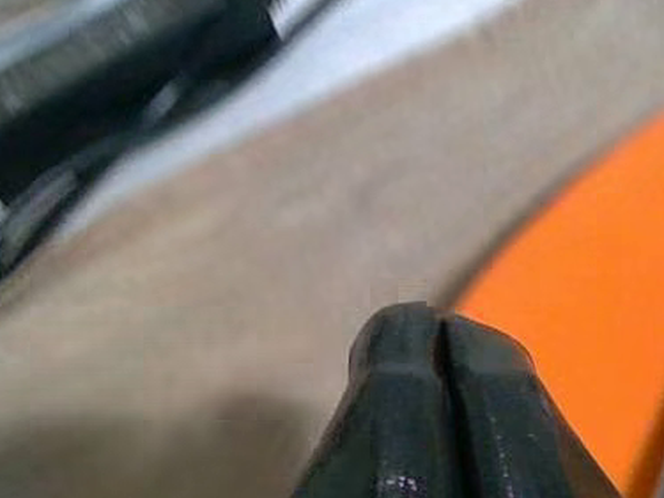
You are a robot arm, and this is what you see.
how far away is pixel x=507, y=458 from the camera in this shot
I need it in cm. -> 6.4 cm
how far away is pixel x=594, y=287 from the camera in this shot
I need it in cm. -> 15.4 cm
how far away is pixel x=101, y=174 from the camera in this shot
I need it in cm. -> 28.2 cm
